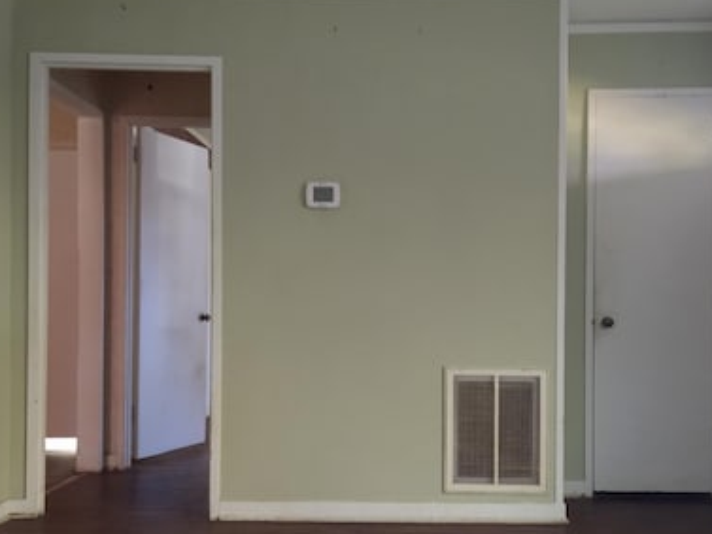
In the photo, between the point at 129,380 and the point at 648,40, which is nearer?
the point at 648,40

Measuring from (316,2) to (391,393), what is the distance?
1.86 m

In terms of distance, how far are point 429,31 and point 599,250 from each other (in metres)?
1.40

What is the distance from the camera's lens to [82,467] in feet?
12.8

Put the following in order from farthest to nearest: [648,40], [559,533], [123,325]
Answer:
1. [123,325]
2. [648,40]
3. [559,533]

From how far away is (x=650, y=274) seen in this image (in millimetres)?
3269

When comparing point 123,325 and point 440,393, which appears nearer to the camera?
point 440,393

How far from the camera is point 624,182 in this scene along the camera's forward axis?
3.32 metres

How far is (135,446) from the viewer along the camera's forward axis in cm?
409

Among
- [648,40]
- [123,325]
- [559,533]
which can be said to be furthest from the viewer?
[123,325]

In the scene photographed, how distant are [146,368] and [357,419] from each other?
5.84 ft

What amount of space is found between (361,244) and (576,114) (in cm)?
140

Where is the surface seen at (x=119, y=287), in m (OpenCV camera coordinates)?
(-1.44, 0.14, 4.04)

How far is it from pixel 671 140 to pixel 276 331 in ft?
7.45

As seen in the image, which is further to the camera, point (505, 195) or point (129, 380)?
point (129, 380)

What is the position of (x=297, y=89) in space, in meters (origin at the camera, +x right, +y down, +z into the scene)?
(-0.26, -0.82, 3.07)

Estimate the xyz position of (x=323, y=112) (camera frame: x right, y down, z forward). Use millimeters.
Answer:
(-142, -718, 3056)

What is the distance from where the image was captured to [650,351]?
324cm

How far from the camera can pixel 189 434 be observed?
4.52 metres

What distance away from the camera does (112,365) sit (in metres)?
4.00

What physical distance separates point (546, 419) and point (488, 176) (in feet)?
3.83

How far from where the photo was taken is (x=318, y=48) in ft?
10.1

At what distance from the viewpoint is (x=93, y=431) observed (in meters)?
3.93
